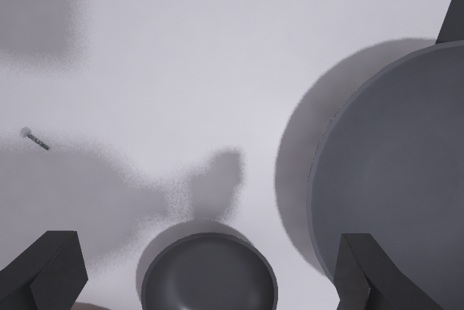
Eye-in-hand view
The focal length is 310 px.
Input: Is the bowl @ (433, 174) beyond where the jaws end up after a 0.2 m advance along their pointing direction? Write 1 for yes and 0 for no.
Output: 0
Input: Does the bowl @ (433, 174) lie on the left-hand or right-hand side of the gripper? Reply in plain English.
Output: For alignment with the bowl @ (433, 174), the direction of travel is right.
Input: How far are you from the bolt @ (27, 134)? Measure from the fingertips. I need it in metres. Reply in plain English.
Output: The bolt @ (27, 134) sits 0.184 m from the gripper's fingertips.
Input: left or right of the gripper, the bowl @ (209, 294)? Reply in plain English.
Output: To reach the bowl @ (209, 294), the hand has to go left.
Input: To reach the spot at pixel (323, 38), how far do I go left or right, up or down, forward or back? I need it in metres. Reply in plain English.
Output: I can touch the spot at pixel (323, 38) with my fingertips by moving 0.070 m to the right, 0.069 m up and 0.148 m forward.
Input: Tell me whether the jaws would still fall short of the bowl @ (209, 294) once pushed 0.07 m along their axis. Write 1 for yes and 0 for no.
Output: 1
